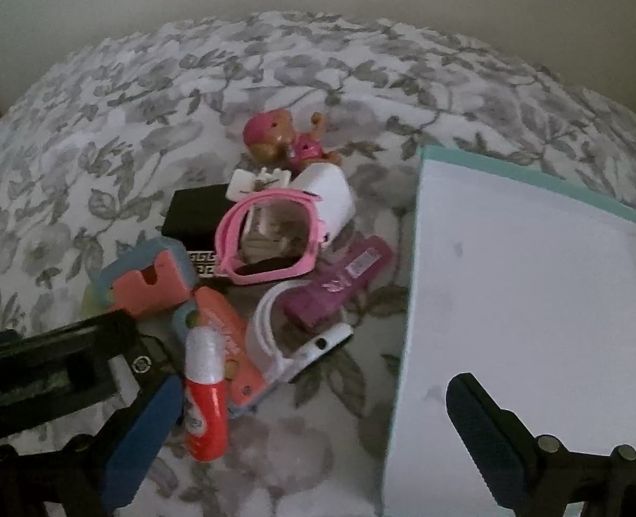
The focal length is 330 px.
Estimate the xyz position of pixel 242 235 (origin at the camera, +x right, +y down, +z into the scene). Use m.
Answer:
(-0.044, -0.014, 0.188)

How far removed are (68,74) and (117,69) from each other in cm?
19.8

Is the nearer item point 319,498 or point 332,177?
point 319,498

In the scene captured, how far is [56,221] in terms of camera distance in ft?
0.804

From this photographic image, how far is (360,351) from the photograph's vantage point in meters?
0.181

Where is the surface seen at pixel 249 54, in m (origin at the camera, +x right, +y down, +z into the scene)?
(-0.084, -0.257, 0.346)

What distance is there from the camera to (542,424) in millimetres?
147

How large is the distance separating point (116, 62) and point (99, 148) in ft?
0.888

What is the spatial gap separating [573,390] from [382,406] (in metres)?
0.136

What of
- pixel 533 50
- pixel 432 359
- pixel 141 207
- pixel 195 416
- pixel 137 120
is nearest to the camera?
pixel 195 416

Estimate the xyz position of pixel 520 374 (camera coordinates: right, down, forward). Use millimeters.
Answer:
(126, 69, 164)

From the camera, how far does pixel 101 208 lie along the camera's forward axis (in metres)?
0.246

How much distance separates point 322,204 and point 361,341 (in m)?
0.082

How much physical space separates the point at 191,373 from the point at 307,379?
67mm

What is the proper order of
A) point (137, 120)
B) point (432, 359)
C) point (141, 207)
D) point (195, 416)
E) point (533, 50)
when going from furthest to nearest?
point (533, 50) → point (137, 120) → point (141, 207) → point (432, 359) → point (195, 416)

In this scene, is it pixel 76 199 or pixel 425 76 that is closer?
pixel 76 199

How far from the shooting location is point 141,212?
0.783ft

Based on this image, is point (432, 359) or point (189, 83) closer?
point (432, 359)

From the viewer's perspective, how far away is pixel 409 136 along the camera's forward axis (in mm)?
259

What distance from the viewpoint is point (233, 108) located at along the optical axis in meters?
0.286

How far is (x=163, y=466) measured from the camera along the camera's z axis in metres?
0.150

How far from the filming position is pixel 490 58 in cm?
33.6
